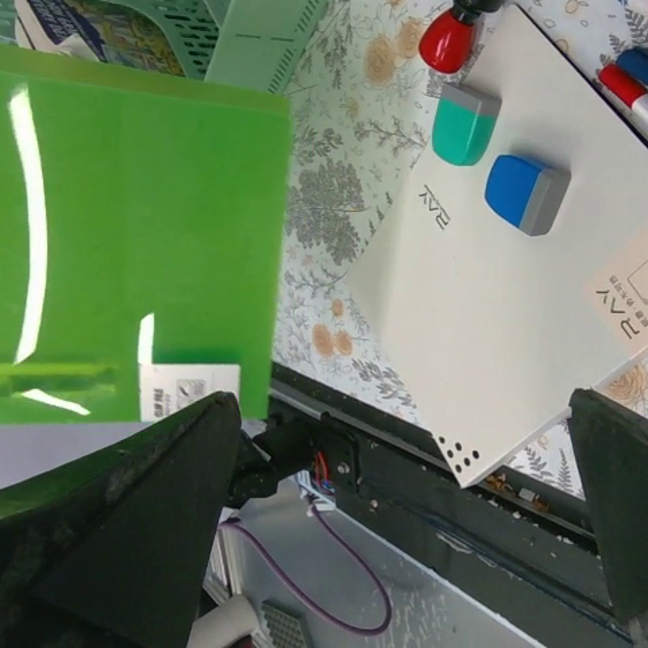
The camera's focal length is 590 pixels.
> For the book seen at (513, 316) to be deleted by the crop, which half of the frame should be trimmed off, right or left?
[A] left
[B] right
B
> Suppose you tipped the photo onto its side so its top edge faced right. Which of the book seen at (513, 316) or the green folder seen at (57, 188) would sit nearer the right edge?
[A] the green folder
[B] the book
A
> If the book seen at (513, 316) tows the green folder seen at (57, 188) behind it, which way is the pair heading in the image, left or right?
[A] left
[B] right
B
